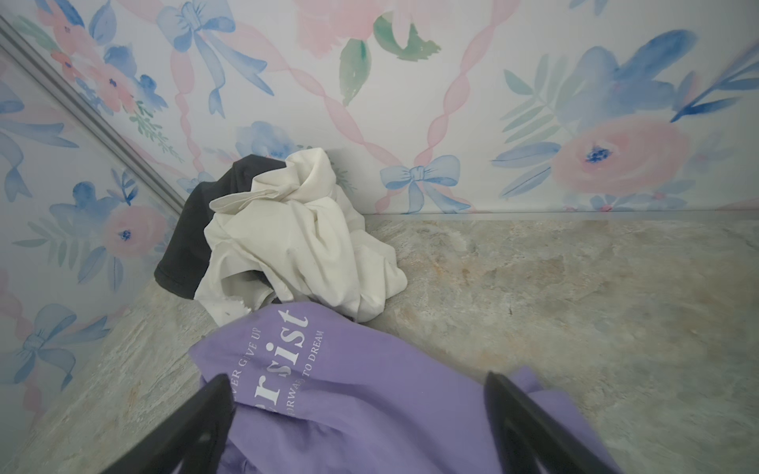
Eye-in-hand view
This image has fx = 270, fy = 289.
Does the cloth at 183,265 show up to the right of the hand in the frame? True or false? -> false
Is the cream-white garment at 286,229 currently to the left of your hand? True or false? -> true
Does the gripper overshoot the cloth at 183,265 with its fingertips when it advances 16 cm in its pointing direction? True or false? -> false
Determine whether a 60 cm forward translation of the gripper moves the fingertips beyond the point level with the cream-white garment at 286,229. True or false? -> true
